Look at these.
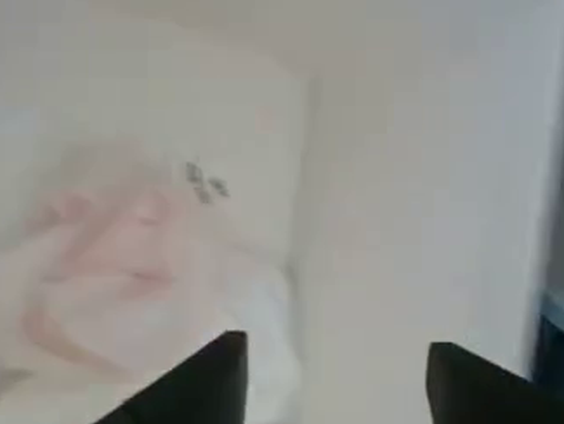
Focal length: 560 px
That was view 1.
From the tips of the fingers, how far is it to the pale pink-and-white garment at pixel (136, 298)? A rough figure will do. About 10 inches
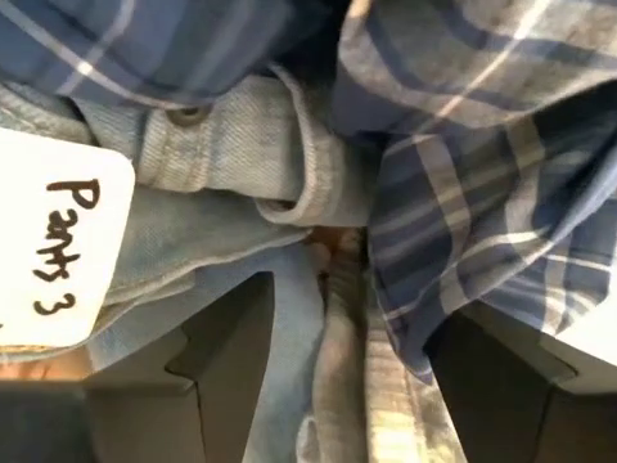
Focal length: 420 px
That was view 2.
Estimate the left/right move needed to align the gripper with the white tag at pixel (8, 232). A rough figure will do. Left by 3 inches
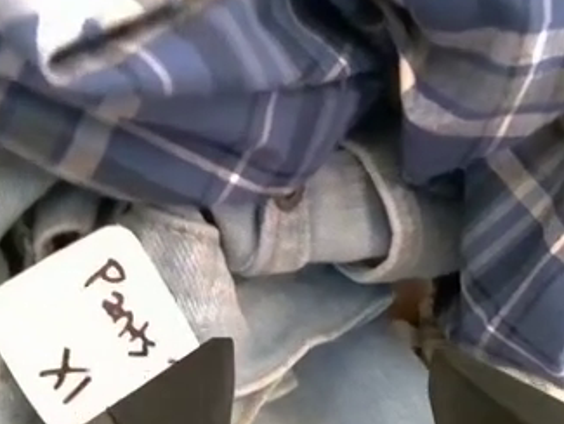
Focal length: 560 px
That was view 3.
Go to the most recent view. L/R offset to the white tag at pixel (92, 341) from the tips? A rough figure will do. Left by 2 inches
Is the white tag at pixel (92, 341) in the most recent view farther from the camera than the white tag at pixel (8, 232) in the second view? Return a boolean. True
